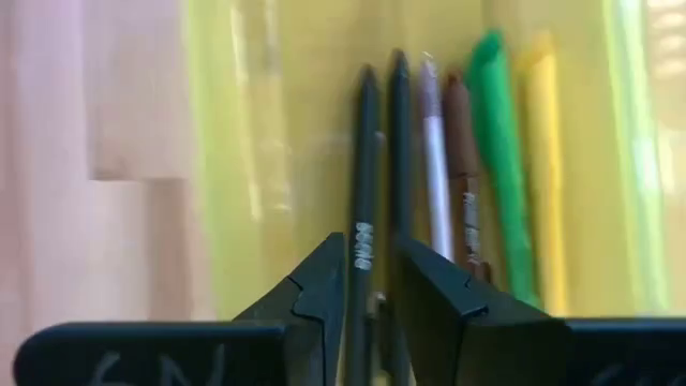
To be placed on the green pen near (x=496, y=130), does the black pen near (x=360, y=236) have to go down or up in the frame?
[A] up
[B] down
A
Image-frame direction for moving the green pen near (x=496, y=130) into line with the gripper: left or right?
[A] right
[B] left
B
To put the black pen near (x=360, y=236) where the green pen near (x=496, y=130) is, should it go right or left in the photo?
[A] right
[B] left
A
